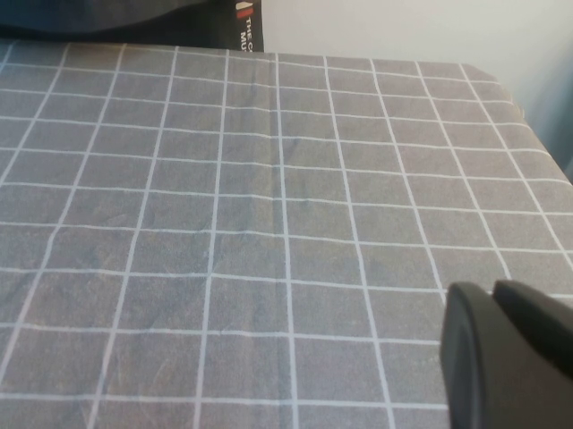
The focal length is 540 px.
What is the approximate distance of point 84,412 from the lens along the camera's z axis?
29.9 centimetres

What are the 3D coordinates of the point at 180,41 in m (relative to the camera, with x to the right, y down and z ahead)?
(-0.126, -0.224, 0.661)

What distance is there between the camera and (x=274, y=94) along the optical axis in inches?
23.03

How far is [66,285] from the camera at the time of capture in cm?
36.2

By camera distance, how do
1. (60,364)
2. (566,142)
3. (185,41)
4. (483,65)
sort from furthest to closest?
1. (566,142)
2. (483,65)
3. (185,41)
4. (60,364)

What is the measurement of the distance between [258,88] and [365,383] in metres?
0.367

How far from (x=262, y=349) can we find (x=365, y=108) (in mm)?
332

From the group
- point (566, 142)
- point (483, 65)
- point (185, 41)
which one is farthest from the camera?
point (566, 142)

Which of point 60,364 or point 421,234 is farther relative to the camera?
point 421,234

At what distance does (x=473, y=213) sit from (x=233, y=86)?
0.286 m

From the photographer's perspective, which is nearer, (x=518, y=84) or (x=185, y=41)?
(x=185, y=41)

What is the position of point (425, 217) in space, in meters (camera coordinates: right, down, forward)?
(0.118, -0.007, 0.456)

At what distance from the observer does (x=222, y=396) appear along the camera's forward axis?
1.030 ft

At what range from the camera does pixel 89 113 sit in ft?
1.703

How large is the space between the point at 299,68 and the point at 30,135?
304 mm

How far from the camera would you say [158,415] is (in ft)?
0.990

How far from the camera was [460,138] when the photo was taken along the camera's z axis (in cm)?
55.6

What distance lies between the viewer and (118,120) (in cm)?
51.5

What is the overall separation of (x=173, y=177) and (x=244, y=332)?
0.171 meters

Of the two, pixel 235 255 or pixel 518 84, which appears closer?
pixel 235 255

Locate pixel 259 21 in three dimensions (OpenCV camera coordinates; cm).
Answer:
(-3.2, -26.0, 69.3)

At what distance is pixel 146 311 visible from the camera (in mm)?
353

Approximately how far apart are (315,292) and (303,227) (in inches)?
2.67
